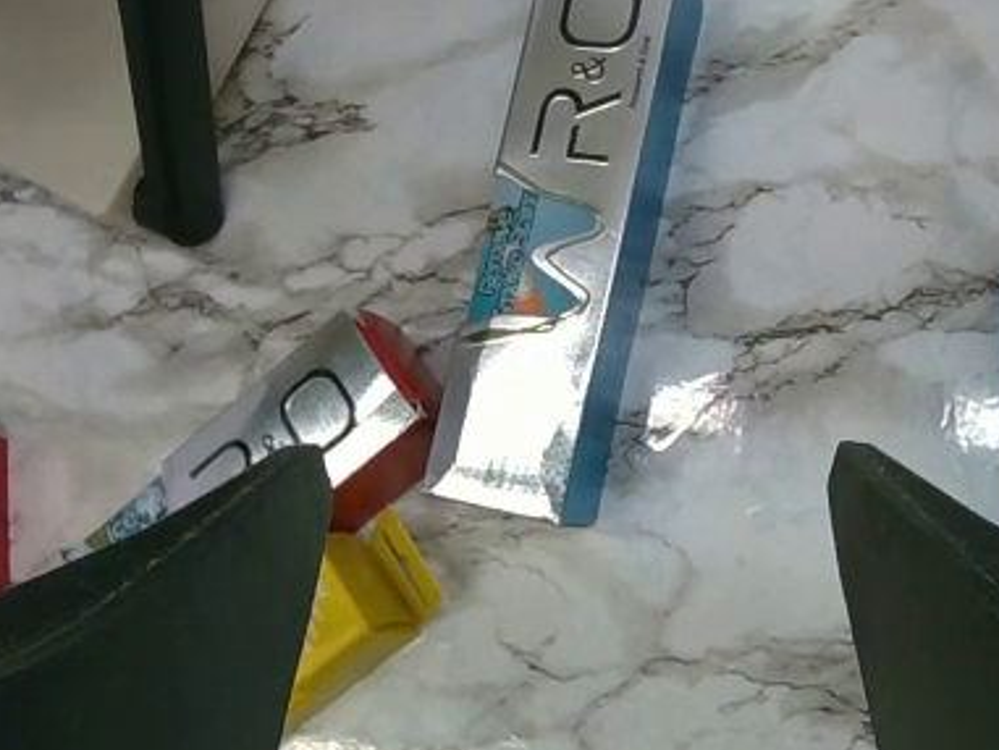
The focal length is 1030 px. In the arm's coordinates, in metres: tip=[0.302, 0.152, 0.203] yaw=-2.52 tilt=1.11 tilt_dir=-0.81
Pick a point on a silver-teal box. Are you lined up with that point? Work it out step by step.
Silver-teal box: at (530, 410)
Where the gripper would land if lowered vertically: (754, 523)
Gap right in the picture: about -0.060 m
Gap up in the picture: about 0.033 m
Picture right, in the arm's axes = (cos(yaw), sin(yaw)) = (cos(-2.52), sin(-2.52)) = (-0.813, -0.582)
Picture up, in the arm's axes = (-sin(yaw), cos(yaw)) = (0.582, -0.813)
Move = gap right * picture right + gap up * picture up = -0.060 * (-0.813, -0.582) + 0.033 * (0.582, -0.813) = (0.068, 0.008) m
Goal = tip + move = (0.302, 0.152) + (0.068, 0.008) = (0.370, 0.160) m
Distance to move = sqrt(0.068^2 + 0.008^2) = 0.068 m
Lined up (within 0.02 m)? 0.068 >= 0.02, so no
